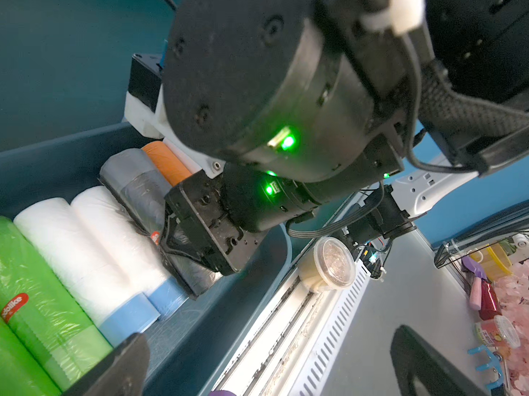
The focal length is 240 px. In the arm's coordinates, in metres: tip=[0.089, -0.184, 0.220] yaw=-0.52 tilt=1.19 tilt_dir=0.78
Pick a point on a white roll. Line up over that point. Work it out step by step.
White roll: pixel (121, 311)
Where the gripper would land: (148, 364)
Offset right in the picture ≈ -0.041 m
Offset up in the picture ≈ 0.033 m
Picture right, in the arm's axes = (cos(yaw), sin(yaw)) = (cos(-0.52), sin(-0.52)) = (0.868, -0.497)
Picture up, in the arm's axes = (-sin(yaw), cos(yaw)) = (0.497, 0.868)
Move = offset right * picture right + offset up * picture up = -0.041 * (0.868, -0.497) + 0.033 * (0.497, 0.868) = (-0.019, 0.049) m
Target = tip + move = (0.089, -0.184) + (-0.019, 0.049) = (0.070, -0.135) m
Length of the move = sqrt((-0.019)^2 + 0.049^2) = 0.053 m
Lined up before the move (within 0.02 m)? 0.053 >= 0.02, so no
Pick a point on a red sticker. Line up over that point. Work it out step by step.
Red sticker: pixel (16, 303)
Where the gripper would land: (148, 364)
Offset right in the picture ≈ -0.111 m
Offset up in the picture ≈ 0.030 m
Picture right, in the arm's axes = (cos(yaw), sin(yaw)) = (cos(-0.52), sin(-0.52)) = (0.868, -0.497)
Picture up, in the arm's axes = (-sin(yaw), cos(yaw)) = (0.497, 0.868)
Move = offset right * picture right + offset up * picture up = -0.111 * (0.868, -0.497) + 0.030 * (0.497, 0.868) = (-0.081, 0.081) m
Target = tip + move = (0.089, -0.184) + (-0.081, 0.081) = (0.008, -0.103) m
Length of the move = sqrt((-0.081)^2 + 0.081^2) = 0.115 m
Lined up before the move (within 0.02 m)? 0.115 >= 0.02, so no
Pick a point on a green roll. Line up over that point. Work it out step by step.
Green roll: pixel (1, 262)
Where the gripper would land: (148, 364)
Offset right in the picture ≈ -0.130 m
Offset up in the picture ≈ 0.056 m
Picture right, in the arm's axes = (cos(yaw), sin(yaw)) = (cos(-0.52), sin(-0.52)) = (0.868, -0.497)
Picture up, in the arm's axes = (-sin(yaw), cos(yaw)) = (0.497, 0.868)
Move = offset right * picture right + offset up * picture up = -0.130 * (0.868, -0.497) + 0.056 * (0.497, 0.868) = (-0.085, 0.113) m
Target = tip + move = (0.089, -0.184) + (-0.085, 0.113) = (0.004, -0.071) m
Length of the move = sqrt((-0.085)^2 + 0.113^2) = 0.141 m
Lined up before the move (within 0.02 m)? 0.141 >= 0.02, so no
